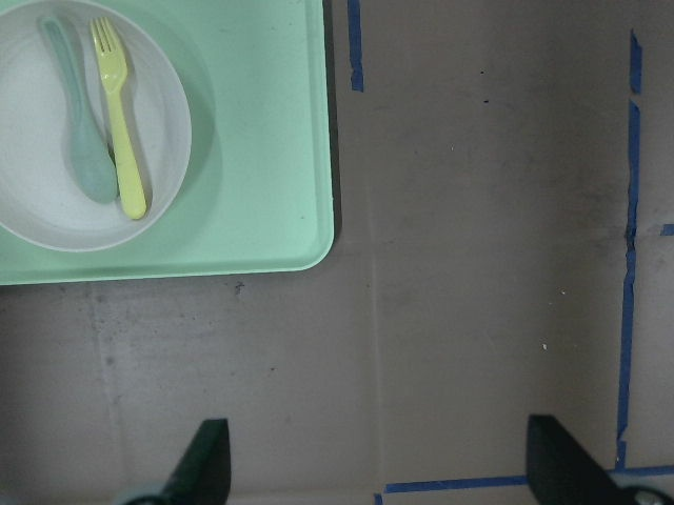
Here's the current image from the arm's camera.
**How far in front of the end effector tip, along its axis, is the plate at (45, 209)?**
0.270 meters.

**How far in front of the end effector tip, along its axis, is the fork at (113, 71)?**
0.254 meters.

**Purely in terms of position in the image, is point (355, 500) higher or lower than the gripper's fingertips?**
Lower.

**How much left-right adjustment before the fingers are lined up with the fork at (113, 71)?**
Left by 0.197 meters.

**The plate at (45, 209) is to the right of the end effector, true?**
No.

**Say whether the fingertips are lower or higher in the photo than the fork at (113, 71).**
Lower.

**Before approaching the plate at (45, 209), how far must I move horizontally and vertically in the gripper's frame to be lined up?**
Left by 0.268 meters; up by 0.071 meters.

